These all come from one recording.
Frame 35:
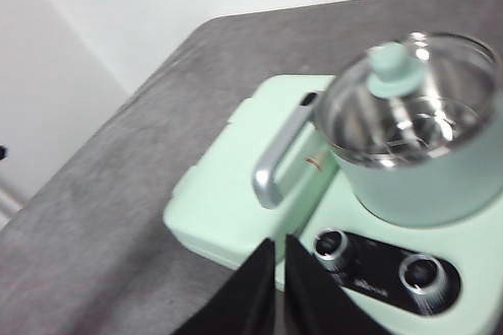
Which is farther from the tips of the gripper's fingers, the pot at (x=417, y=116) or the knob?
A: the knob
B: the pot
B

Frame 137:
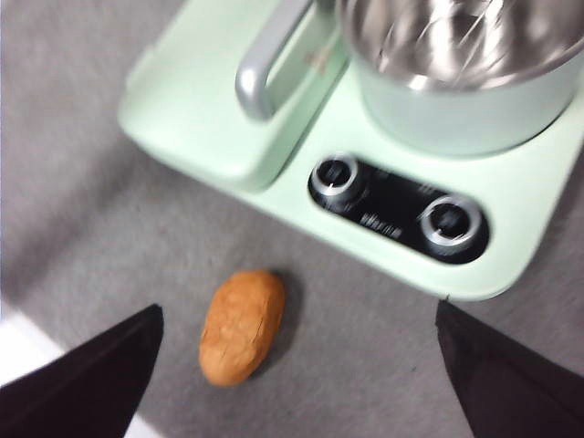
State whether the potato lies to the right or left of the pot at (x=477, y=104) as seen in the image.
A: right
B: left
B

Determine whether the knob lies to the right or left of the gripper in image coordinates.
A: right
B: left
A

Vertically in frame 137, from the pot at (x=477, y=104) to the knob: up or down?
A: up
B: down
B

